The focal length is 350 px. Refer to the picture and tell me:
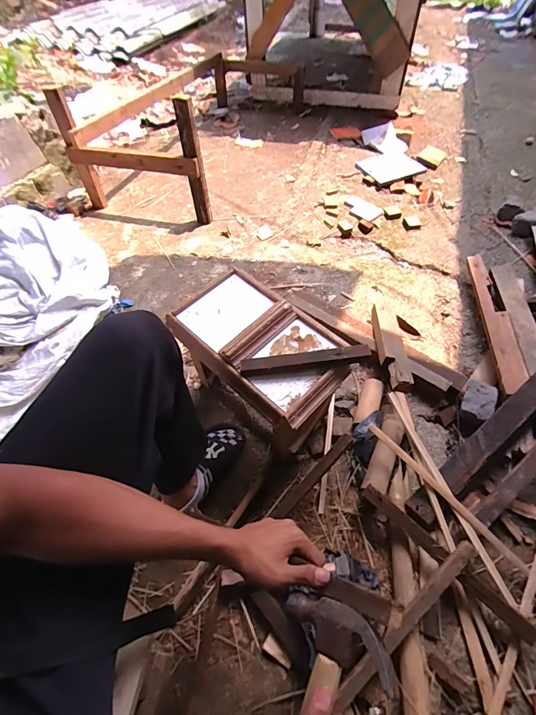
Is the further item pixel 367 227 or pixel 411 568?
pixel 367 227

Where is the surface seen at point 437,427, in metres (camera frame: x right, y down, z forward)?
(0.440, 0.182, 0.912)

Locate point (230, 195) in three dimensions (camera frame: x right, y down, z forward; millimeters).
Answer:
(-178, -782, 1694)

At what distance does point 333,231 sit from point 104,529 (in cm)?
139.6

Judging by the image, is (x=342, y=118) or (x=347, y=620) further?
(x=342, y=118)

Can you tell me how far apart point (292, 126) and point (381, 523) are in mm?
2362

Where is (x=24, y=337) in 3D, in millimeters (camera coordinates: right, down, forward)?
(-762, -65, 1116)

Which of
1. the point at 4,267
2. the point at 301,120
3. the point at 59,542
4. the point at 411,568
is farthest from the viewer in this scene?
the point at 301,120

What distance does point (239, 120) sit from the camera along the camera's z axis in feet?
7.472

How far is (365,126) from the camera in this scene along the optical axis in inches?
81.25

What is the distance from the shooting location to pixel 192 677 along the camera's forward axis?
0.639m

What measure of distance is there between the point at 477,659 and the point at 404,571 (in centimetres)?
16.8

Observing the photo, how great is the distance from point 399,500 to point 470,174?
5.560ft

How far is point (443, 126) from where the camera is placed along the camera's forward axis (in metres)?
2.097

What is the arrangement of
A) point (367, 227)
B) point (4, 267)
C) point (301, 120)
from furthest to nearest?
point (301, 120) > point (367, 227) > point (4, 267)

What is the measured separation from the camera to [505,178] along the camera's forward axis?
1.660m

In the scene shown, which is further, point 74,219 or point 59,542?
point 74,219

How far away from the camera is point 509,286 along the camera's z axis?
1084 mm

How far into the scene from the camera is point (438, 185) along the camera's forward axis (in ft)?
5.421

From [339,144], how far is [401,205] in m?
0.692

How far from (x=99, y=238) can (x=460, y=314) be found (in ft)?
4.641

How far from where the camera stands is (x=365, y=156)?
1853 mm

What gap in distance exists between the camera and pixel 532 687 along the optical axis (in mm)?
598
